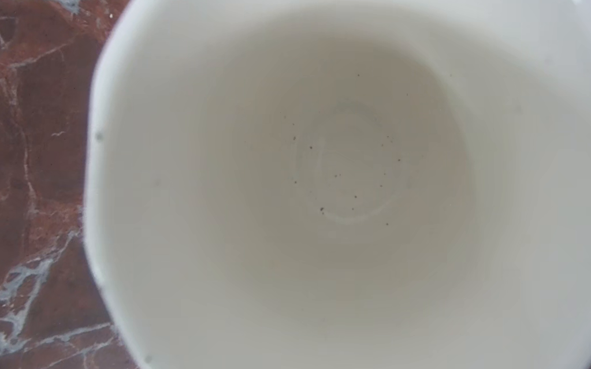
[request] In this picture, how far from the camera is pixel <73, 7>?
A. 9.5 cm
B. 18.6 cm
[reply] B
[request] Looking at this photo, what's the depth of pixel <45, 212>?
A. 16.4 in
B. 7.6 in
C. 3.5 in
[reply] B
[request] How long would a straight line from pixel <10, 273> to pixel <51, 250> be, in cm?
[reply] 2.1 cm.
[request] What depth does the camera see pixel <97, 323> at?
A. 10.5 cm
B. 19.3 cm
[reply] B
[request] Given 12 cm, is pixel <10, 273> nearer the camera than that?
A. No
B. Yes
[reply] A
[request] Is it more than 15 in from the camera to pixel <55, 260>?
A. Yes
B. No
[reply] B
